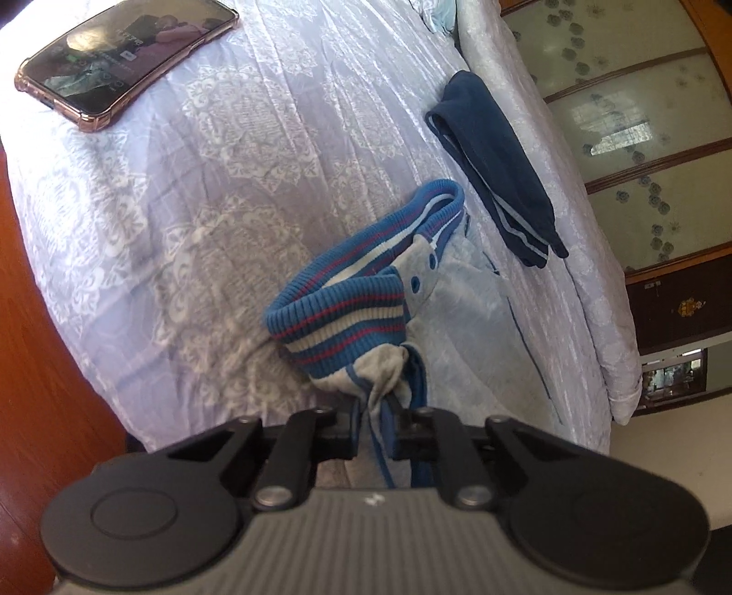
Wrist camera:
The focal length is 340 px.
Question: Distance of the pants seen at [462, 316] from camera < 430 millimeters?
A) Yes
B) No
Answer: A

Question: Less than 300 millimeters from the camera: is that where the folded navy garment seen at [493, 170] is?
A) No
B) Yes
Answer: A

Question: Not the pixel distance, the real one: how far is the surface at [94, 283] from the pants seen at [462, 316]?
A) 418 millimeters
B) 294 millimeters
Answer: B

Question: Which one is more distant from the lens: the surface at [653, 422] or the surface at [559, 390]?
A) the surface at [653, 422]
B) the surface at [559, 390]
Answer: A

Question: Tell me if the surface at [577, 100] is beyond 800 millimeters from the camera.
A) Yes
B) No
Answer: A

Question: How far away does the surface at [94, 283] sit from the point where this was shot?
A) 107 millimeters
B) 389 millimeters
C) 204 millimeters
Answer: A

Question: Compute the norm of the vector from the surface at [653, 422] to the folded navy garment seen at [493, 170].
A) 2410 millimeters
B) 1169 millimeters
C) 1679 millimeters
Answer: A

